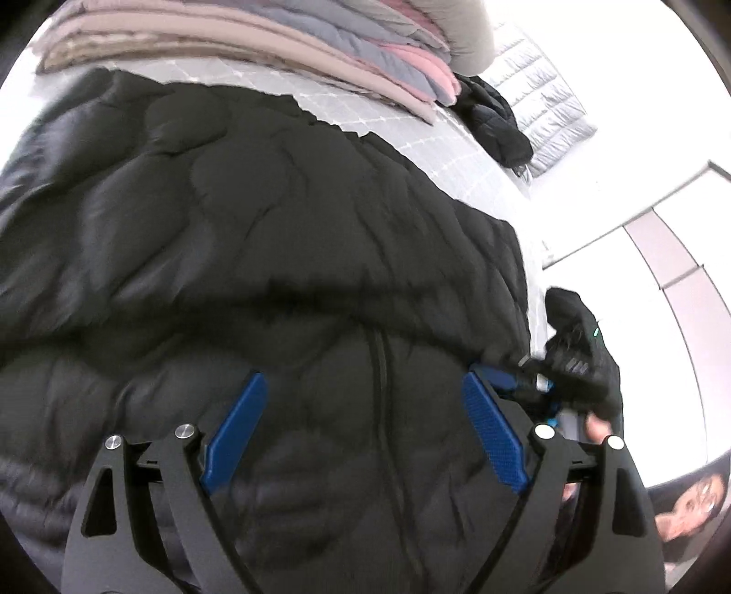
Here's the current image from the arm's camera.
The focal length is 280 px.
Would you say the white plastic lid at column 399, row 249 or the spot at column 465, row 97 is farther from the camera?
Not in frame
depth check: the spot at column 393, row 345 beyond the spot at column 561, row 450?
Yes
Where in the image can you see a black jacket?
column 273, row 238
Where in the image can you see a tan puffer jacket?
Can't see any tan puffer jacket
